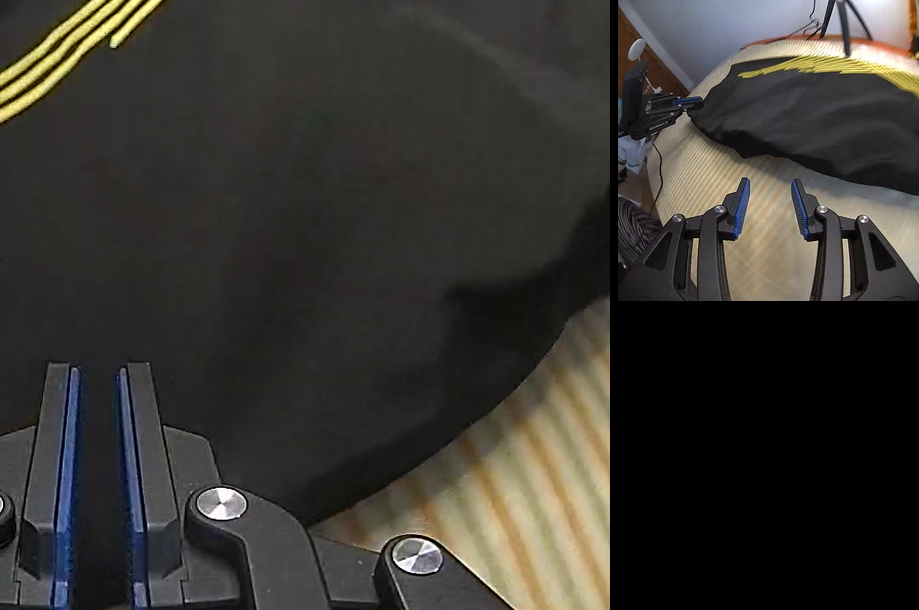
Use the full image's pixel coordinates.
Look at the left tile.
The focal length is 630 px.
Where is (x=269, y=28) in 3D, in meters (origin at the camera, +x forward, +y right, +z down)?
(0.215, -0.009, -0.099)

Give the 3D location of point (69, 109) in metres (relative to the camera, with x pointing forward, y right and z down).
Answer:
(0.188, -0.075, -0.064)

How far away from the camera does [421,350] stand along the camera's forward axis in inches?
5.76

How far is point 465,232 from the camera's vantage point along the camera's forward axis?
0.537 ft

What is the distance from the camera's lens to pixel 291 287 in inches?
6.79

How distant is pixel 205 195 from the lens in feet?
0.595

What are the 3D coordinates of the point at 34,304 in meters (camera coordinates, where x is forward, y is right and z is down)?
(0.160, -0.073, 0.001)

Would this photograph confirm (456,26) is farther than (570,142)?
Yes

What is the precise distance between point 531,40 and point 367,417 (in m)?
0.179

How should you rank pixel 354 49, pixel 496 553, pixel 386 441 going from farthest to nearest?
pixel 354 49
pixel 496 553
pixel 386 441

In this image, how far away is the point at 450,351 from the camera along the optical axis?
0.481ft

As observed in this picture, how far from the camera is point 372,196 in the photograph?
18.9 cm

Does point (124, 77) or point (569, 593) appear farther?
point (124, 77)

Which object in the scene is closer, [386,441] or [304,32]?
[386,441]

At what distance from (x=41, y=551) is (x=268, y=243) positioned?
0.387 ft

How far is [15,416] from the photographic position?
0.471 ft

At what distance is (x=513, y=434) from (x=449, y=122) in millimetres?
101

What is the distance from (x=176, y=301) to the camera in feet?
0.547

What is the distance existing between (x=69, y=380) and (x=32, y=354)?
5.1 cm

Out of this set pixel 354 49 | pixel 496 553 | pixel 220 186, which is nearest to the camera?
pixel 496 553

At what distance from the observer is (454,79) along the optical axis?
0.704ft

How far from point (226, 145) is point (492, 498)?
13.1 centimetres

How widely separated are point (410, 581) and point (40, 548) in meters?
0.048
